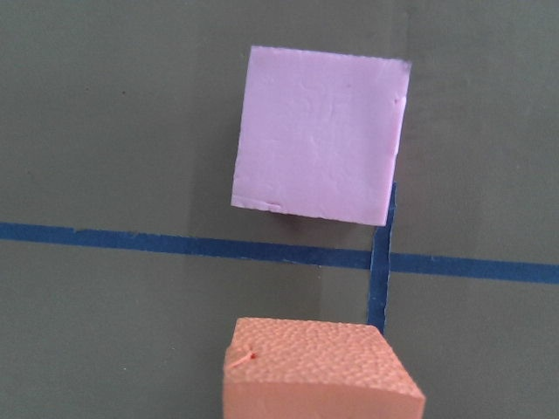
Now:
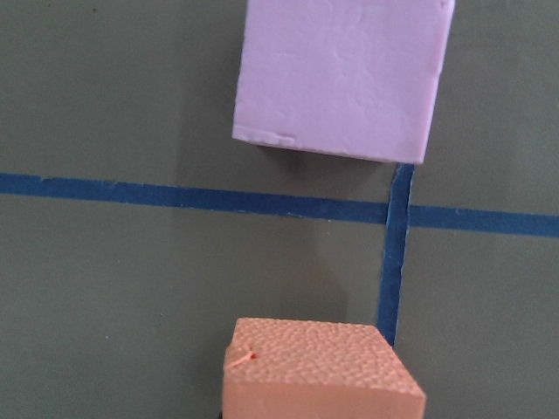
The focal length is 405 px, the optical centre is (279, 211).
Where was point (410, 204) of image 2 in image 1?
[391, 252]
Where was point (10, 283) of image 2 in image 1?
[44, 320]
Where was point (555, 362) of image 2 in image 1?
[529, 397]
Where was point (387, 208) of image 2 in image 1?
[370, 255]
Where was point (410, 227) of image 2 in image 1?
[391, 272]
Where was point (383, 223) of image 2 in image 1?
[367, 269]
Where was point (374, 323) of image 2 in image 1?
hidden
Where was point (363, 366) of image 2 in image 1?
moved
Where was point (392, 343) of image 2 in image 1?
hidden
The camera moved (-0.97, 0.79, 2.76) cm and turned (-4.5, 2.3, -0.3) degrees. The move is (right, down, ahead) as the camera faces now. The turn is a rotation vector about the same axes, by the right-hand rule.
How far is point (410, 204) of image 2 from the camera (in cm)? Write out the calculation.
Match in image 1: (391, 252)
Lens distortion: small
Corrected for the turn = (391, 252) rotated by (4.5, -2.3, 0.3) degrees = (373, 220)
Shift in x = 373 - 410 = -37 px
Pixels from centre = 373 - 279 = 94 px
Depth = (focal length * move right - pixels from centre * move ahead) / shift = (405 * (-0.97) - 94 * 2.76) / (-37) = (-392.85 - 259.44) / (-37) = -652.29 / (-37) = 17.6 cm
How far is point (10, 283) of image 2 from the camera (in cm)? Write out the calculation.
Match in image 1: (44, 320)
Lens distortion: small
Corrected for the turn = (44, 320) rotated by (4.5, -2.3, 0.3) degrees = (26, 287)
Shift in x = 26 - 10 = 16 px
Pixels from centre = 26 - 279 = -253 px
Depth = (focal length * move right - pixels from centre * move ahead) / shift = (405 * (-0.97) - (-253) * 2.76) / 16 = (-392.85 - (-698.28)) / 16 = 305.43 / 16 = 19.1 cm
